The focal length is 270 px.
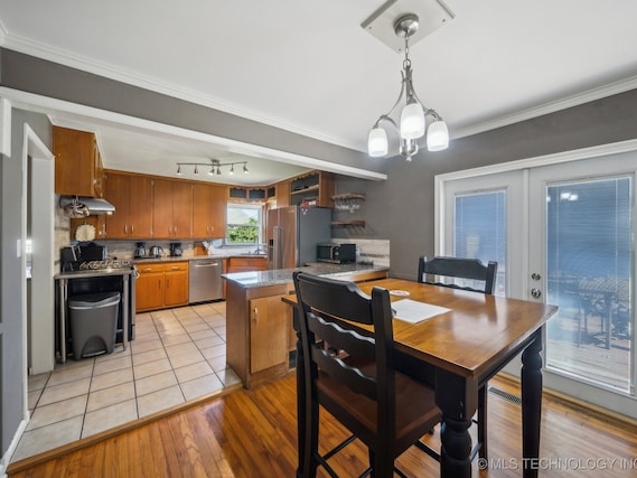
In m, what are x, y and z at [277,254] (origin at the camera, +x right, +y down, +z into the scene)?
(-0.65, 0.25, 4.25)

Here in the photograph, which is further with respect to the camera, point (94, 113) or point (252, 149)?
point (252, 149)

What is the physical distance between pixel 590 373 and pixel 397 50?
2.73m

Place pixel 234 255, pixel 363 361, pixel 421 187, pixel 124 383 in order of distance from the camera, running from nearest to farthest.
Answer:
1. pixel 363 361
2. pixel 124 383
3. pixel 421 187
4. pixel 234 255

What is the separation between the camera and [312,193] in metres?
4.48

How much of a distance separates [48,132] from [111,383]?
230 centimetres

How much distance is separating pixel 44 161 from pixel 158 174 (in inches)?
86.8

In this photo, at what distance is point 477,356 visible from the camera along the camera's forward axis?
81cm

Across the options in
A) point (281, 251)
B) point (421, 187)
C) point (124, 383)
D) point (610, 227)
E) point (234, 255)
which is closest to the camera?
point (610, 227)

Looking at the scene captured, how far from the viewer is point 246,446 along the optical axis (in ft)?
5.59

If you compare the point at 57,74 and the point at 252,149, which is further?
the point at 252,149

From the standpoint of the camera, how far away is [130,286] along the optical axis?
318 cm

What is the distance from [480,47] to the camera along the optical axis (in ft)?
5.04

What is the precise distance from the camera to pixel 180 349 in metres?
3.04

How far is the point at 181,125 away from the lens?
199 cm

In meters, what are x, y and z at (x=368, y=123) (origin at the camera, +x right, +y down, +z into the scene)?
(0.50, -1.14, 2.63)

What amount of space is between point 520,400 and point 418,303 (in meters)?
1.63

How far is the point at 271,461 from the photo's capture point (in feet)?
5.19

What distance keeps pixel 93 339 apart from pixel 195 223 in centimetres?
265

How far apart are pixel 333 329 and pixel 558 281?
7.40ft

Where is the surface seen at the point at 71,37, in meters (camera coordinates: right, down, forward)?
(-1.37, -1.11, 1.49)

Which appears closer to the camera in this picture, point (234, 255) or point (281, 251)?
point (281, 251)

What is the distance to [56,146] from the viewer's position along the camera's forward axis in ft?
8.48
